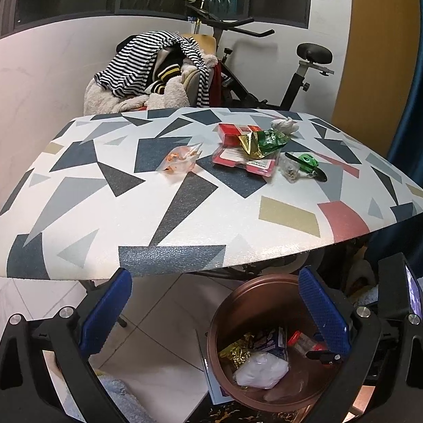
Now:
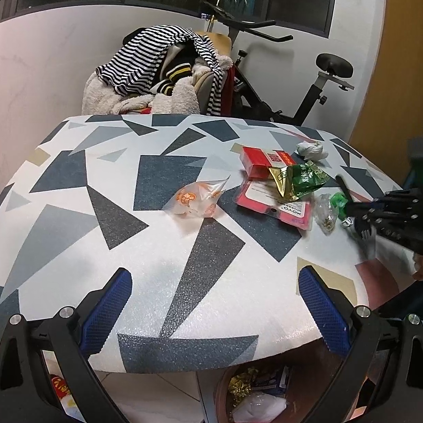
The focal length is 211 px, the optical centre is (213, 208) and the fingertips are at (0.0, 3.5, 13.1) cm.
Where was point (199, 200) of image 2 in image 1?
[181, 158]
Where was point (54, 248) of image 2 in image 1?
[72, 202]
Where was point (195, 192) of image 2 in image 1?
[177, 152]
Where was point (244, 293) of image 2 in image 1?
[215, 217]
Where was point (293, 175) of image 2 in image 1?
[258, 139]
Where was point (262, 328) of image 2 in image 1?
[229, 240]
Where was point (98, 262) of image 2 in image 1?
[107, 205]
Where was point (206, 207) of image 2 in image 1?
[188, 164]
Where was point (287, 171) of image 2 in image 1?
[252, 135]
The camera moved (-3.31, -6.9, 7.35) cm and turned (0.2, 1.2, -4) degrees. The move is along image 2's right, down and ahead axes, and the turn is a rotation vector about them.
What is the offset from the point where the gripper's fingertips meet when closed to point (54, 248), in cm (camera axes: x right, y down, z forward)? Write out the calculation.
In image 1: (72, 202)
Lens distortion: too large to triangulate
Estimated depth ≈ 18.7 cm
Right of the camera ≈ -18.1 cm
Down from the camera ≈ 4.6 cm
From the fingertips = (right, down, depth) - fingertips = (-18.1, 4.6, 18.7) - (0.0, 3.5, 13.1) = (-18.1, 1.1, 5.6) cm
Would the fingertips close on that exact spot? no
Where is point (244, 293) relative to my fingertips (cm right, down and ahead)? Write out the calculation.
In image 1: (215, 217)
Lens distortion: too large to triangulate
Estimated depth ≈ 18.8 cm
Right of the camera ≈ 3.0 cm
Down from the camera ≈ 8.1 cm
From the fingertips = (right, down, depth) - fingertips = (3.0, 8.1, 18.8) - (0.0, 3.5, 13.1) = (3.0, 4.6, 5.7) cm
Would the fingertips close on that exact spot? no
